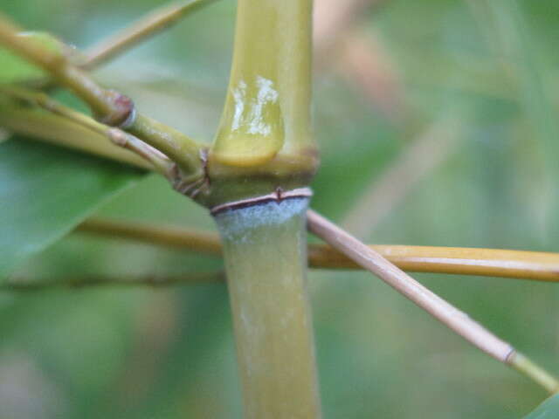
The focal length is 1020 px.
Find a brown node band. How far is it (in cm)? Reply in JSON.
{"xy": [263, 199], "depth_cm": 15.1}
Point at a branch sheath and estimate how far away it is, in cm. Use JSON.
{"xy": [409, 287], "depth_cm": 14.5}
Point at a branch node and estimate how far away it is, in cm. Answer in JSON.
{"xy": [119, 111], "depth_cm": 13.9}
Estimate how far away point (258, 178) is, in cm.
15.0
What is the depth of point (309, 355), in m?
0.153
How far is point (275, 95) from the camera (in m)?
0.147
